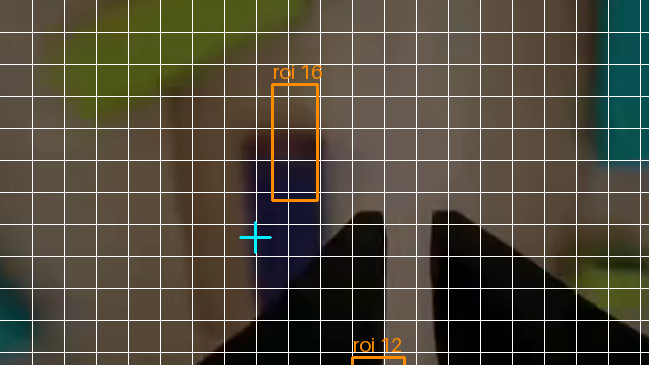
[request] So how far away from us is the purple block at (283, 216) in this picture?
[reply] 21.4 cm.
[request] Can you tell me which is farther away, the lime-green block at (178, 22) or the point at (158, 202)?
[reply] The point at (158, 202).
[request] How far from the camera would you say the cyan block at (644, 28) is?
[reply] 16.8 cm.
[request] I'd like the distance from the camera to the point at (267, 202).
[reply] 21.1 cm.
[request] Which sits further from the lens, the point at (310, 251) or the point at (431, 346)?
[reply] The point at (431, 346).
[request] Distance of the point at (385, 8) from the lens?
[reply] 18.4 cm.
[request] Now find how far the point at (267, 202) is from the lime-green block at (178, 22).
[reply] 6.5 cm.
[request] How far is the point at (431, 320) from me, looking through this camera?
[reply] 25.3 cm.
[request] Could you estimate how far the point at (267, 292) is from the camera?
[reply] 23.7 cm.
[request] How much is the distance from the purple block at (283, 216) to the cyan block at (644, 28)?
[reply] 12.3 cm.
